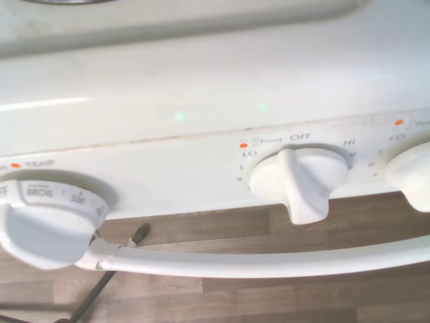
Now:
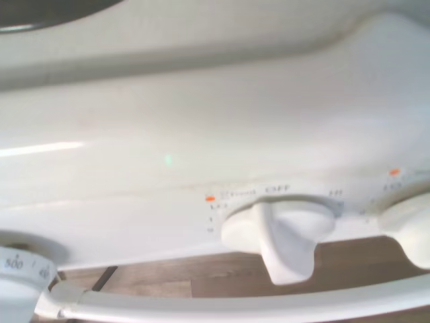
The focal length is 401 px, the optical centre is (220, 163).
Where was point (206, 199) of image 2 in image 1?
[240, 146]
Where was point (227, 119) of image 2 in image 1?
[264, 70]
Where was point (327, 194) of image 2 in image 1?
[342, 144]
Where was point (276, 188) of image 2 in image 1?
[299, 136]
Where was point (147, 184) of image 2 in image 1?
[194, 128]
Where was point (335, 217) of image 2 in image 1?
[348, 168]
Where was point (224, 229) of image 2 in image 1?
[252, 175]
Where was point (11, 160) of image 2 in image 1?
[90, 102]
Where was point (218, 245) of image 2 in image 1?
[244, 196]
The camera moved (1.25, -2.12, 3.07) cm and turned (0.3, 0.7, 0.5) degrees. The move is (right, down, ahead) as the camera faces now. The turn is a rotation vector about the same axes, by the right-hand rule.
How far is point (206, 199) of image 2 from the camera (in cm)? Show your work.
Match in image 1: (240, 146)
Lens distortion: small
With the camera's turn undone = (240, 146) rotated by (-0.3, -0.7, -0.5) degrees = (235, 148)
Shift in y = 148 − 199 = -51 px
Pixels from centre = 148 − 163 = -15 px
Depth = (focal length × move down − pixels from centre × move ahead) / shift = (401 × (-2.12) − (-15) × 3.07) / (-51) = (-850.12 − (-46.05)) / (-51) = -804.07 / (-51) = 15.8 cm
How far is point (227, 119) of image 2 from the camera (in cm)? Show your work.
Match in image 1: (264, 70)
Lens distortion: small
With the camera's turn undone = (264, 70) rotated by (-0.3, -0.7, -0.5) degrees = (258, 72)
Shift in y = 72 − 119 = -47 px
Pixels from centre = 72 − 163 = -91 px
Depth = (focal length × move down − pixels from centre × move ahead) / shift = (401 × (-2.12) − (-91) × 3.07) / (-47) = (-850.12 − (-279.37)) / (-47) = -570.75 / (-47) = 12.1 cm
